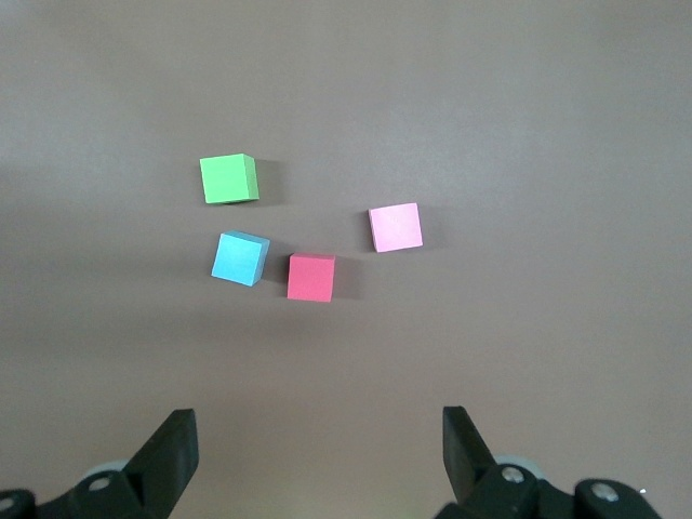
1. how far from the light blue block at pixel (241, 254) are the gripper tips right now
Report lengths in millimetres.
436 mm
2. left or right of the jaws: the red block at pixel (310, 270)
left
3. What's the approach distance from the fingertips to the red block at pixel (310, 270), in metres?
0.413 m
